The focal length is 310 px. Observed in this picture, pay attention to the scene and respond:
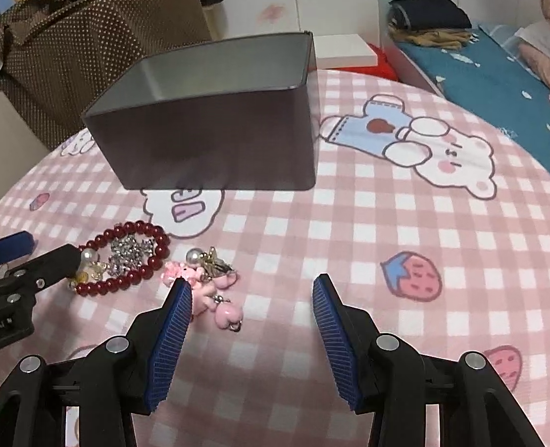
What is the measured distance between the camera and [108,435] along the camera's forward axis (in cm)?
4.4

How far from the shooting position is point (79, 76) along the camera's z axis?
1.959 feet

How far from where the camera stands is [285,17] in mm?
1163

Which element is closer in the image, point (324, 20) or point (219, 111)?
point (219, 111)

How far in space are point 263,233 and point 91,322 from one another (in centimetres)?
11.2

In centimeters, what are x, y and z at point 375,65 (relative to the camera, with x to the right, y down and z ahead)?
(40.3, -60.4, 103.1)

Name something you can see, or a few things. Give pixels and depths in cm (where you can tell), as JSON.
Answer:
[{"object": "pearl", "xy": [193, 256], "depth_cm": 15.6}, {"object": "empty grey tin box", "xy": [215, 141], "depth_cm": 16.4}, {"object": "teal sheet", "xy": [527, 106]}, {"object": "dark-red bead bracelet", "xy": [151, 228]}]

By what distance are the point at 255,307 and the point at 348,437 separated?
0.08 metres

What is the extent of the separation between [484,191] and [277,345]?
0.16 metres

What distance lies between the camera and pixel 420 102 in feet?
0.75

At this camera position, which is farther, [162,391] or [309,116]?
[309,116]

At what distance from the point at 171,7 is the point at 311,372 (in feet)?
3.03

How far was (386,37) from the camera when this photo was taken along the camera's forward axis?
1137mm

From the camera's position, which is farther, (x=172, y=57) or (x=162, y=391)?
(x=172, y=57)

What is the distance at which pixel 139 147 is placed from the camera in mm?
175

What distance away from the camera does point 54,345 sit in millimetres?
136

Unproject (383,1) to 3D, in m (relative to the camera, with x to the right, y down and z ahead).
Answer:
(0.516, -0.982, 1.044)

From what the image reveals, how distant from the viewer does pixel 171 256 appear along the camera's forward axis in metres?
0.17
